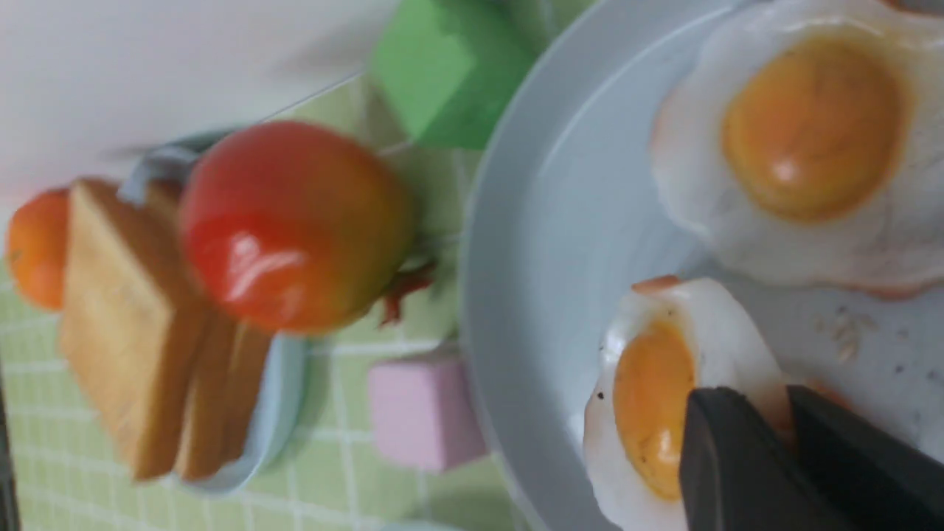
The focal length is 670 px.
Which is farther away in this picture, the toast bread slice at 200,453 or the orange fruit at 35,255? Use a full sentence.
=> Of the toast bread slice at 200,453 and the orange fruit at 35,255, the more remote from the camera is the orange fruit.
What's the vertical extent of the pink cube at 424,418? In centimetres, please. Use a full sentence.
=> In this pose, the height of the pink cube at 424,418 is 3.5 cm.
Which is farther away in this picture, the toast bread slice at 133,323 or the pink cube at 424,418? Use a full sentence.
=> Between the pink cube at 424,418 and the toast bread slice at 133,323, the one that lies farther from the camera is the toast bread slice.
